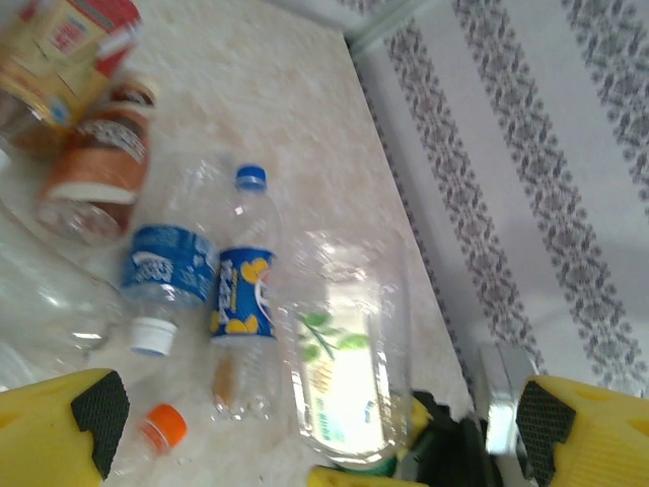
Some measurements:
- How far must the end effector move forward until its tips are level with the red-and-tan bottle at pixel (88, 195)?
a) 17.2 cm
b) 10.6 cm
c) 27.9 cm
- a
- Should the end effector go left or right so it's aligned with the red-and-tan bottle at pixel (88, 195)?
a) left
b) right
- a
